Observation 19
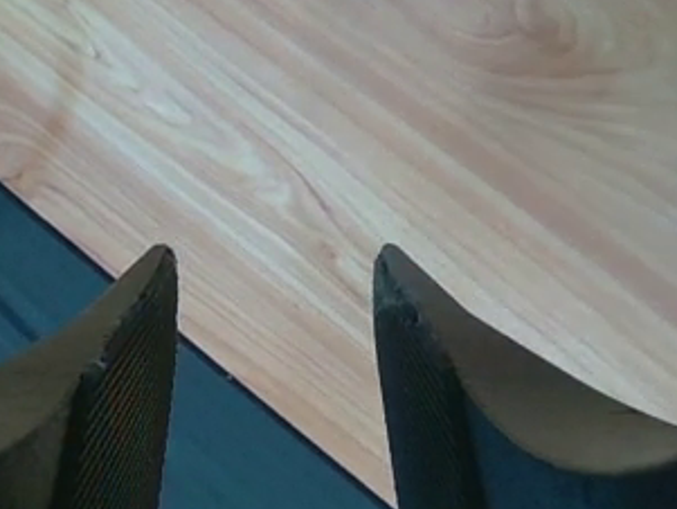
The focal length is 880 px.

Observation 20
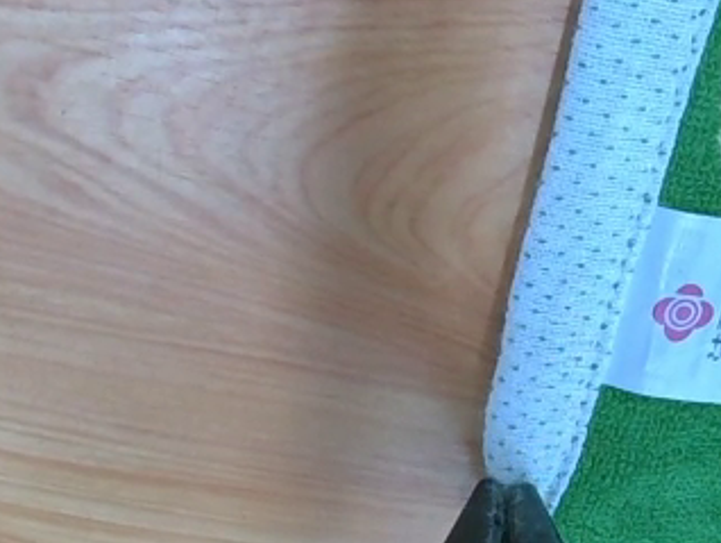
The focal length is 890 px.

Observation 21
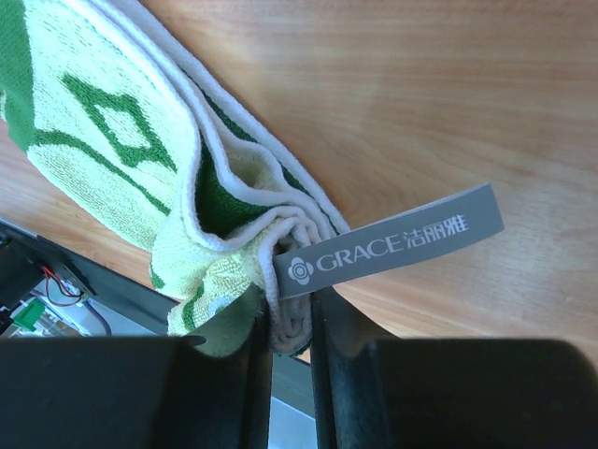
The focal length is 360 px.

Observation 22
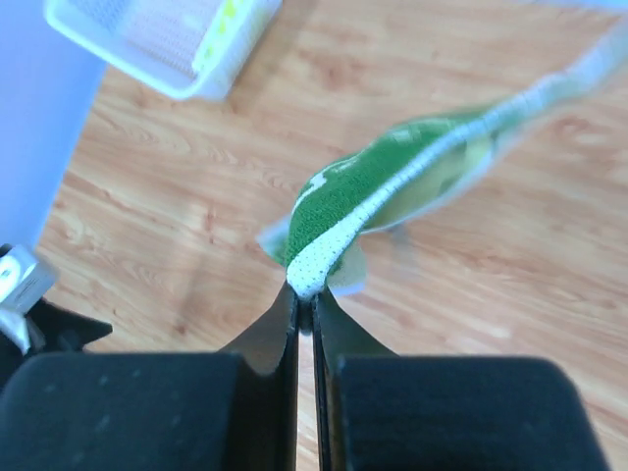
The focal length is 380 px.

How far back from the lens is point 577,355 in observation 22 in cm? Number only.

41.6

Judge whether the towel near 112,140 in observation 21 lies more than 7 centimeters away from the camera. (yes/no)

yes

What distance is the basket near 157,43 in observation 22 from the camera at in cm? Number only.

64.9

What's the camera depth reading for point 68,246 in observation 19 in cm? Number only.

30.3

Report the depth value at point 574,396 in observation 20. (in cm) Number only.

13.6

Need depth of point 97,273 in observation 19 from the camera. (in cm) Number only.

30.2

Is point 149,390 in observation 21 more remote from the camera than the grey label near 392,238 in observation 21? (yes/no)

no

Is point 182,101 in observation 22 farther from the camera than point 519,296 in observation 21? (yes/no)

yes

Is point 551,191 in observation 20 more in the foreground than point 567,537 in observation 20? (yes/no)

yes

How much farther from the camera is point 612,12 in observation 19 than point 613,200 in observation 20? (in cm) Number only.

4.5

